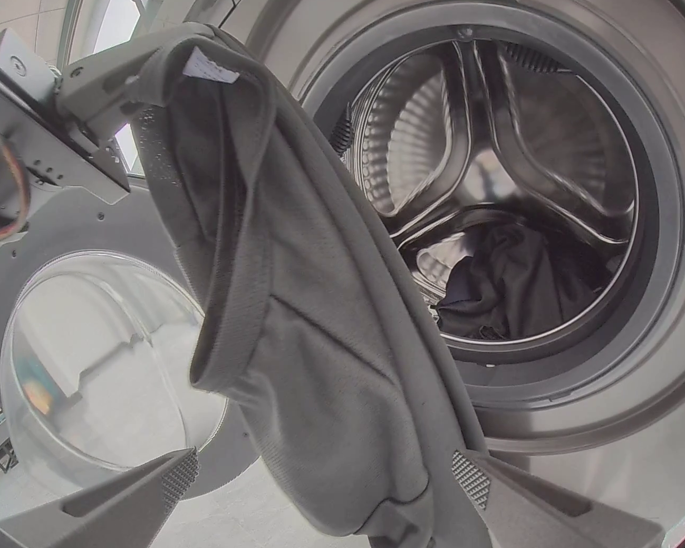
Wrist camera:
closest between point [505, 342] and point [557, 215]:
point [505, 342]
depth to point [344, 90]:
198mm
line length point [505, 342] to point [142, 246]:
400mm
